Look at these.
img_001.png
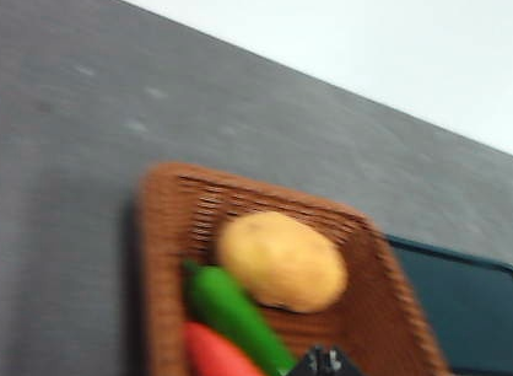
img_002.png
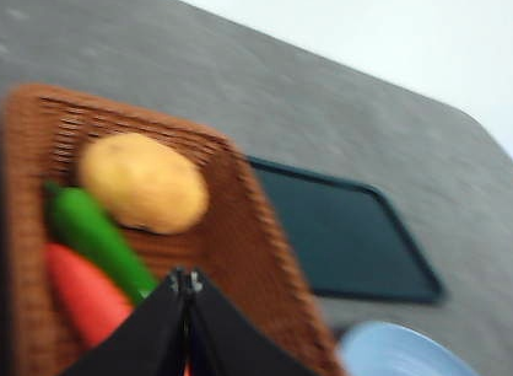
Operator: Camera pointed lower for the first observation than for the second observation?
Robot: no
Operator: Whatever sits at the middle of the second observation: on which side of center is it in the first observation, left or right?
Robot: right
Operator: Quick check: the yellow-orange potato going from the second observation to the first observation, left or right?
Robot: right
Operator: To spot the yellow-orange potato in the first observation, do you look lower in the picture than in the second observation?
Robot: yes
